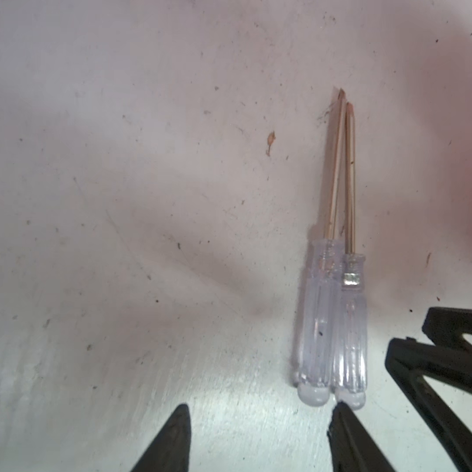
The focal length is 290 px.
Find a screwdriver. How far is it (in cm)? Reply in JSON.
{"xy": [323, 277], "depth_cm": 14.0}
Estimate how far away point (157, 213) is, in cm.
11.9
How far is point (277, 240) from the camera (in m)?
0.141
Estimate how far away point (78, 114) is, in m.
0.107
